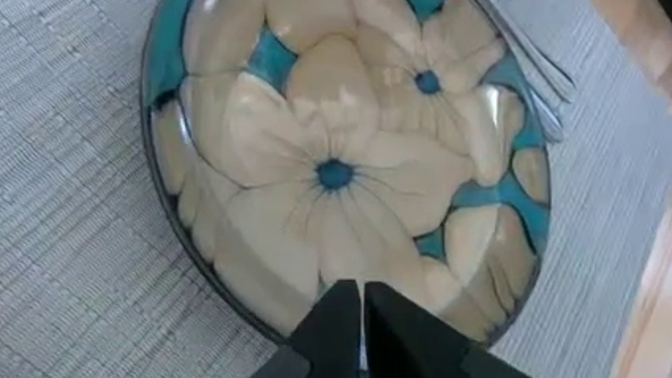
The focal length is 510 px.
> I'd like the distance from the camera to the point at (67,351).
about 16.7 cm
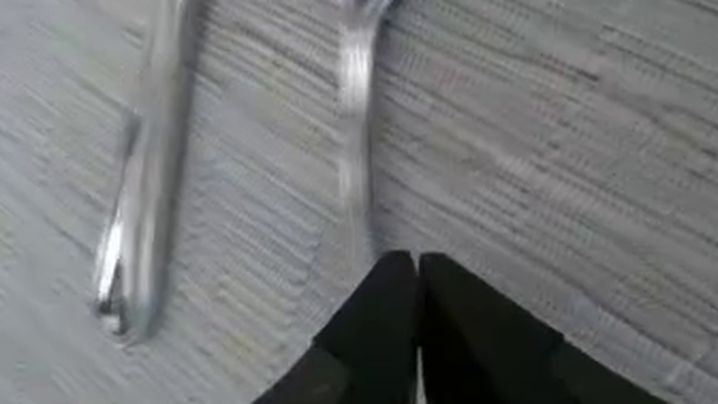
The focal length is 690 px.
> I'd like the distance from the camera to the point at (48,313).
about 20.4 cm
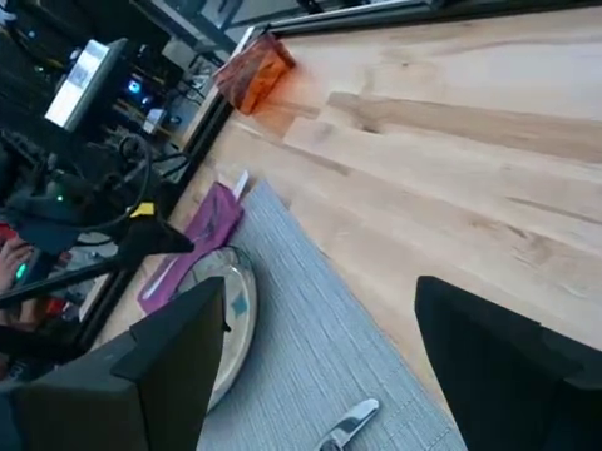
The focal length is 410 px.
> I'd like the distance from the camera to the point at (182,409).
about 7.3 cm
